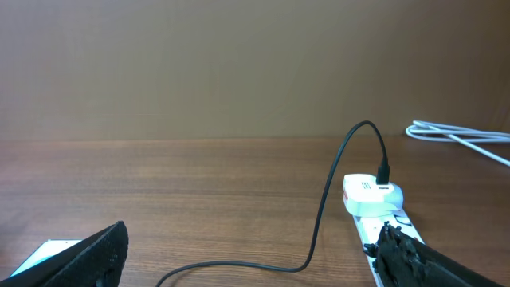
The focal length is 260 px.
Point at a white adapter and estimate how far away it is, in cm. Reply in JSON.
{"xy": [372, 199], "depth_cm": 31.7}
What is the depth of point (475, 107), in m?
0.57
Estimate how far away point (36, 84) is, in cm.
63.2
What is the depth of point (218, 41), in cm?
55.7
